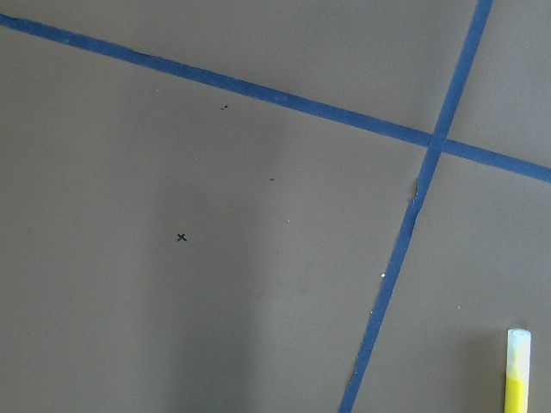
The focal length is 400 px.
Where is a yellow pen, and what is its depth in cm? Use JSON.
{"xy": [519, 339], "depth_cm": 30.6}
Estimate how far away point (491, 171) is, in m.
0.29
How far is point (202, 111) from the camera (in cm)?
30.0
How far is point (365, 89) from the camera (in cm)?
29.2
